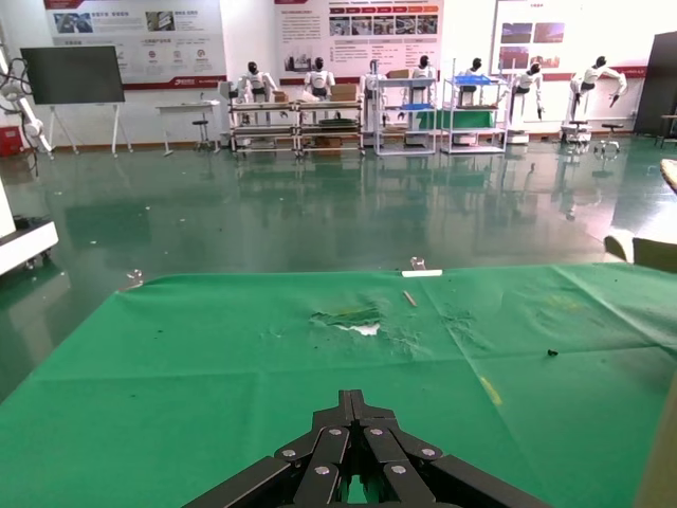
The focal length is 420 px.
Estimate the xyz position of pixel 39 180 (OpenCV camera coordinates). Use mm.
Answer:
(-3018, -729, 4186)

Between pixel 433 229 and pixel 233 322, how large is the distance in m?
2.40

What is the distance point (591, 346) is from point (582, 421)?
0.15m

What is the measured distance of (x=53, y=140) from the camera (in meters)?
5.37

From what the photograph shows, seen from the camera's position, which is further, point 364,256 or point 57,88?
point 57,88

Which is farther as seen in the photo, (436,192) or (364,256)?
(436,192)

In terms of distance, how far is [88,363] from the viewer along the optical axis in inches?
21.14

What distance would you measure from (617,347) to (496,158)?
4.71 m

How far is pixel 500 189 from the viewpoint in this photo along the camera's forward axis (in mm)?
3687

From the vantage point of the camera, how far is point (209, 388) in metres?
0.49

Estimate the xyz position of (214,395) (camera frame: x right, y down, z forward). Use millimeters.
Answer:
(-140, 166, 478)

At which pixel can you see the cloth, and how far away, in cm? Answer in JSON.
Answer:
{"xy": [213, 350], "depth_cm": 55.9}

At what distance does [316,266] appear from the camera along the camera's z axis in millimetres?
2410

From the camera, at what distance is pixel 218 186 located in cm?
390.7

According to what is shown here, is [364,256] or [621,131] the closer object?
[364,256]

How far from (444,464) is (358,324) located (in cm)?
49.9

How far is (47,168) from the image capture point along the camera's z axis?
4696 mm

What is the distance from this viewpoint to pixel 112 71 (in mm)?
5076
